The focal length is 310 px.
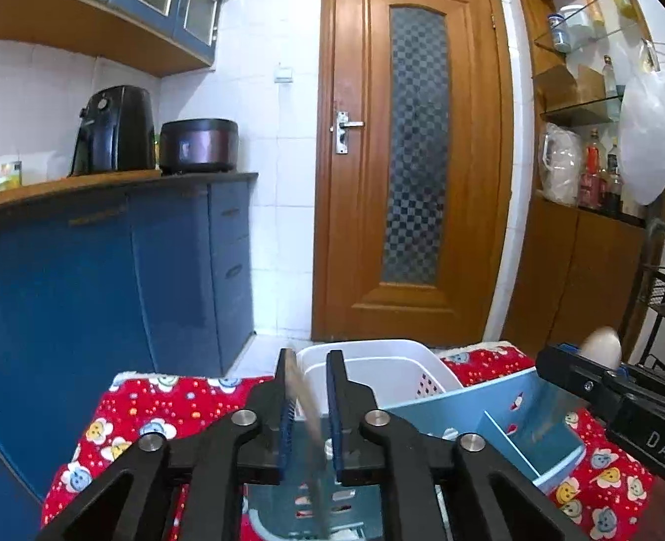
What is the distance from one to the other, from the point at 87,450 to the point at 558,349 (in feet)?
1.25

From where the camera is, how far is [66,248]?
0.36 m

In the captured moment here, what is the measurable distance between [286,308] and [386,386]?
1.20 m

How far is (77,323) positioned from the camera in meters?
0.40

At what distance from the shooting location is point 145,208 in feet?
1.92

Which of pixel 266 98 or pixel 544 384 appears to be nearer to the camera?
pixel 544 384

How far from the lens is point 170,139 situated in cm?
92.1

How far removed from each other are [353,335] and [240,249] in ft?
2.15

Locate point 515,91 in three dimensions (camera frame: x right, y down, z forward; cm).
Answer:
(84.4, -81.0, 103.3)

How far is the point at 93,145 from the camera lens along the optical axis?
598 millimetres

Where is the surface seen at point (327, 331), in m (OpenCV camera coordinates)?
(-0.024, 0.292, 1.441)

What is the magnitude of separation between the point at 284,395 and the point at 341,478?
0.03 meters

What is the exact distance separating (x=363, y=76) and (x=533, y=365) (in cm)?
118.8

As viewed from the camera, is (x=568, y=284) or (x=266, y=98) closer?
(x=568, y=284)

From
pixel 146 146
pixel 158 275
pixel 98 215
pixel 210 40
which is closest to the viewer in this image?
pixel 98 215

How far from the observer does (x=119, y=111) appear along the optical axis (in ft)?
1.96

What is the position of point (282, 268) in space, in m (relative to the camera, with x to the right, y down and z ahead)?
(-0.229, -0.009, 1.387)

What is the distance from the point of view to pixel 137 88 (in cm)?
63.8

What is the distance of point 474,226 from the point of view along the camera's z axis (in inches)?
48.94

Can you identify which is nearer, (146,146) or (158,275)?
(158,275)

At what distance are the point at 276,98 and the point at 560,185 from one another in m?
1.19

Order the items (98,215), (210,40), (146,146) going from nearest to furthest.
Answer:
(98,215) → (146,146) → (210,40)

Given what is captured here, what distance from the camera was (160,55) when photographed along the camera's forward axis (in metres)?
0.85
